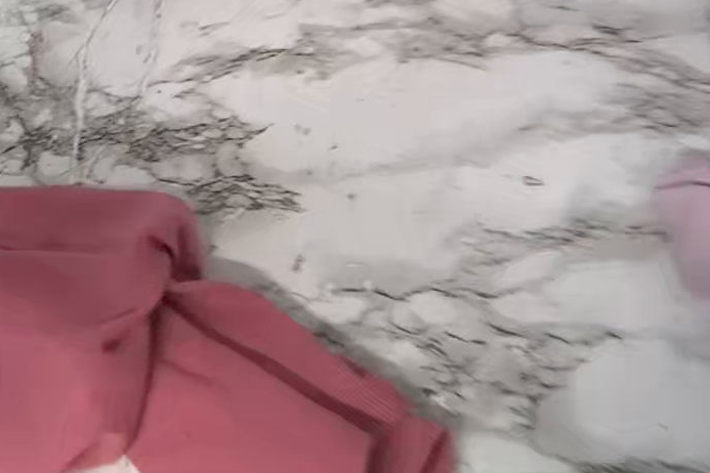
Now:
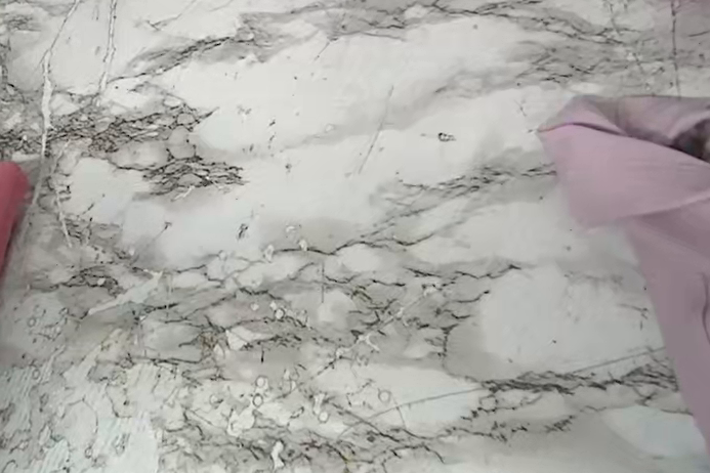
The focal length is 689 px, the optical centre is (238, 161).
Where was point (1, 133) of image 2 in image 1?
[29, 130]
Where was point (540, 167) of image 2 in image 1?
[642, 225]
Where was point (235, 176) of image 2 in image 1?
[290, 202]
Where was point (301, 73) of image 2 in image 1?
[367, 95]
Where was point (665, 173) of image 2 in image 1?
out of view
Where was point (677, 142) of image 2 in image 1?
out of view
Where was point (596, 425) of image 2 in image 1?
out of view
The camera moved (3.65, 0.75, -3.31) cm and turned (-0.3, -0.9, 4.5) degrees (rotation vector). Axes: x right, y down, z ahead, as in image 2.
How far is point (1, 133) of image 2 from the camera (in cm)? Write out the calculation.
In image 1: (29, 130)
Lens distortion: small
With the camera's turn undone = (29, 130) rotated by (0.3, 0.9, -4.5) degrees = (39, 143)
Parallax in x = 39 − 1 = 38 px
Pixels from centre = 39 − 238 = -199 px
Depth = (focal length × move right − pixels from centre × move ahead) / parallax = (689 × 3.65 − (-199) × (-3.31)) / 38 = (2514.85 − 658.69) / 38 = 1856.16 / 38 = 48.8 cm
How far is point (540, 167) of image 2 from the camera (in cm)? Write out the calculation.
In image 1: (642, 225)
Lens distortion: small
With the camera's turn undone = (642, 225) rotated by (0.3, 0.9, -4.5) degrees = (660, 189)
Parallax in x = 660 − 540 = 120 px
Pixels from centre = 660 − 238 = 422 px
Depth = (focal length × move right − pixels from centre × move ahead) / parallax = (689 × 3.65 − 422 × (-3.31)) / 120 = (2514.85 − (-1396.82)) / 120 = 3911.67 / 120 = 32.6 cm
